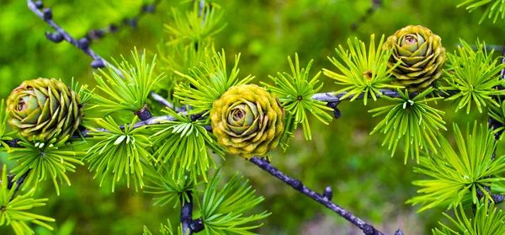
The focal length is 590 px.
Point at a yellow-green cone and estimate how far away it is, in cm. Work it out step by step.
Position in the image: (44, 109)
Opposite edges: (7, 105), (82, 114)
Size in pixels = √((82 - 7)² + (114 - 105)²) = 76 px
Physical size ≈ 2.6 cm
Distance = focal length × physical size / size in pixels = 590 × 2.6 / 76 = 20.2 cm
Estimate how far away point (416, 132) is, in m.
0.211
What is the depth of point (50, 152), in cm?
21.3
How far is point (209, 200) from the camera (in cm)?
24.4
